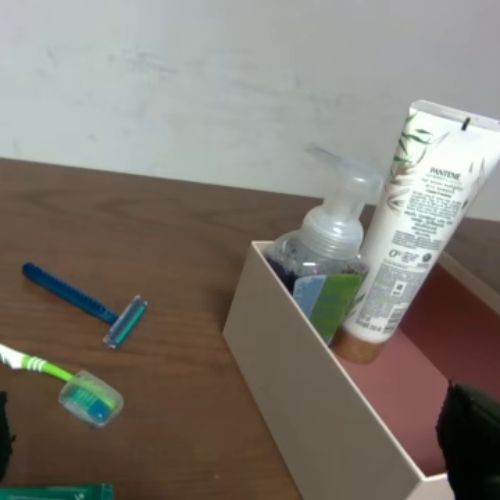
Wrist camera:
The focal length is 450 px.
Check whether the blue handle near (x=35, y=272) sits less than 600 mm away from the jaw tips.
Yes
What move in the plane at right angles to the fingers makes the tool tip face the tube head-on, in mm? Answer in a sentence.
Go 158 mm to the right and 6 mm up.
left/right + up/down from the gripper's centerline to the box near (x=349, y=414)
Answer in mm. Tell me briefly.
About 67 mm to the right and 101 mm down.
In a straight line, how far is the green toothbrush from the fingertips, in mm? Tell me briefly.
About 216 mm.
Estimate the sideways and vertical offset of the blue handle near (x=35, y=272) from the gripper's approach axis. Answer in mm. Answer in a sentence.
The alignment correction needed for the blue handle near (x=35, y=272) in the end effector's frame is 153 mm to the left and 111 mm down.
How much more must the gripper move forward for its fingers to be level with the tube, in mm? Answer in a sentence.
That'd be 228 mm.
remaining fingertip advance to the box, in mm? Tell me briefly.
About 96 mm.
